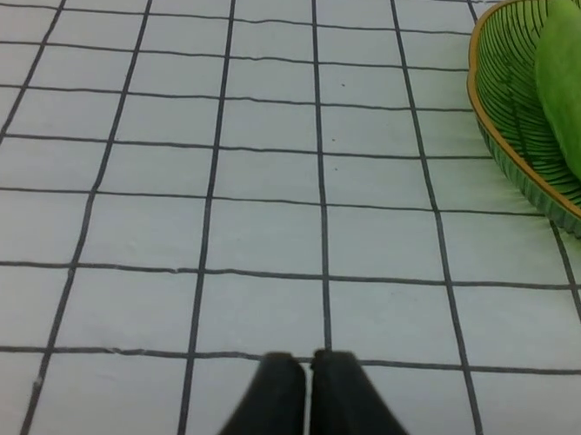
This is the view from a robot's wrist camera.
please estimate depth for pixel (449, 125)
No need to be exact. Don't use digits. thirty-eight centimetres
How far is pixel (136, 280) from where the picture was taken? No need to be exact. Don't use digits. twenty-nine centimetres
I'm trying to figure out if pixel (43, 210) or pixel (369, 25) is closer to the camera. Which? pixel (43, 210)
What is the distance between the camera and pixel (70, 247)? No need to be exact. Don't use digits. thirty centimetres
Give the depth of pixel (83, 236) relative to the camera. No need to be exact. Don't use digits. thirty-one centimetres
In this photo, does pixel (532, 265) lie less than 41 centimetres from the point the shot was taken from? yes
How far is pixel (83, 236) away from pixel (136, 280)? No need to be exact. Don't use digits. three centimetres
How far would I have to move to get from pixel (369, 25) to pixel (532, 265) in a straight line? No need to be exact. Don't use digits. nineteen centimetres
